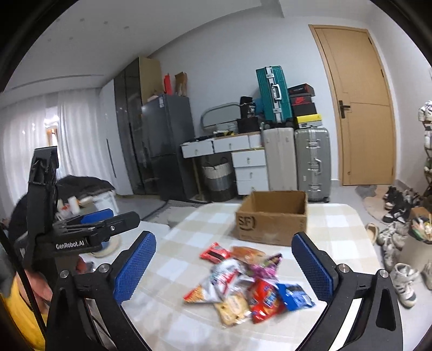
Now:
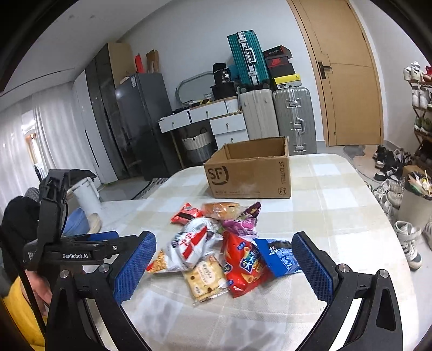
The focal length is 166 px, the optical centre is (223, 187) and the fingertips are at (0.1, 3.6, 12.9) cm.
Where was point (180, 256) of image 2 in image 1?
[218, 291]
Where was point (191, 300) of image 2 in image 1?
[220, 324]
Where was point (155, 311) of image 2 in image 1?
[188, 331]
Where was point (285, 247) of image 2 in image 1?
[297, 290]
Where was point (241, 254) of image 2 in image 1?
[265, 293]
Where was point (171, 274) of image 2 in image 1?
[204, 303]
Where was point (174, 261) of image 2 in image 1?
[211, 295]
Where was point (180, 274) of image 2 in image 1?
[212, 304]
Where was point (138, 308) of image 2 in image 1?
[172, 328]
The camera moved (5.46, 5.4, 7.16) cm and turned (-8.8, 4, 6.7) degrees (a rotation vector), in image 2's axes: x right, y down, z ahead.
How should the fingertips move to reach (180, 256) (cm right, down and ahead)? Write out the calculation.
In image 1: (218, 291)
Lens distortion: too large to triangulate
Estimated depth ≈ 24.4 cm
Right of the camera ≈ -7.0 cm
Down from the camera ≈ 10.9 cm
From the fingertips = (right, down, depth) - fingertips = (-7.0, 10.9, 24.4) - (0.1, 3.6, 12.9) = (-7.1, 7.3, 11.5) cm
Between the fingers? no
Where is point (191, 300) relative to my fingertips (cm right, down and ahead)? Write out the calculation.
In image 1: (220, 324)
Lens distortion: too large to triangulate
Estimated depth ≈ 20.8 cm
Right of the camera ≈ -4.9 cm
Down from the camera ≈ 17.1 cm
From the fingertips = (right, down, depth) - fingertips = (-4.9, 17.1, 20.8) - (0.1, 3.6, 12.9) = (-5.0, 13.5, 7.9) cm
Between the fingers? no
